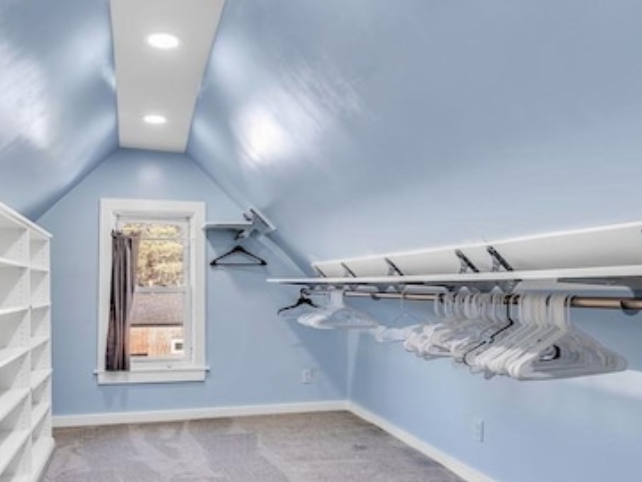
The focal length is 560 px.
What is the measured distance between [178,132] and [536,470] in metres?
3.40

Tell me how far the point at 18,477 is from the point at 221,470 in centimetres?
124

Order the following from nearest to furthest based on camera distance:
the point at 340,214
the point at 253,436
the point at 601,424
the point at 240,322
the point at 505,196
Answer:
the point at 505,196, the point at 601,424, the point at 340,214, the point at 253,436, the point at 240,322

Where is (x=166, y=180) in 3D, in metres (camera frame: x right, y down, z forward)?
(-1.43, -0.55, 5.06)

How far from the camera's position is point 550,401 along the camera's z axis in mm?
2864

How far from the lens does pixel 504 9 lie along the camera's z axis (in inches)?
58.2

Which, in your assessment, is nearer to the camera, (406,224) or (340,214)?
(406,224)

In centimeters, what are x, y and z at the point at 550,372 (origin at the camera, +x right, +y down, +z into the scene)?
(80, 47, 200)

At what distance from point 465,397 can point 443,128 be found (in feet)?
7.05

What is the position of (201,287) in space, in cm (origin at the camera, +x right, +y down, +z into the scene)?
(-112, 44, 508)

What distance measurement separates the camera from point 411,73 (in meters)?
1.89

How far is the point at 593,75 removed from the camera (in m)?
1.46

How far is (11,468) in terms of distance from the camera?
3064 millimetres

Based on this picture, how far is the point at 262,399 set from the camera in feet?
17.0

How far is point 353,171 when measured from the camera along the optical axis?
282 centimetres

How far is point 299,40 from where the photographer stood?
2207mm

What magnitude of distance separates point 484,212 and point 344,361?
3.45 meters

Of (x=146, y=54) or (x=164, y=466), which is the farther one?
(x=164, y=466)

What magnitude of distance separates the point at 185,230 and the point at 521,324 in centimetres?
362

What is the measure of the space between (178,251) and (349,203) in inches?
99.4

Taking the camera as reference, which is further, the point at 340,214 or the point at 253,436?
the point at 253,436

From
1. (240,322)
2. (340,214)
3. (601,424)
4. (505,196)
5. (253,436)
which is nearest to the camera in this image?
(505,196)

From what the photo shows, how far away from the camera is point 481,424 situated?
3.41m
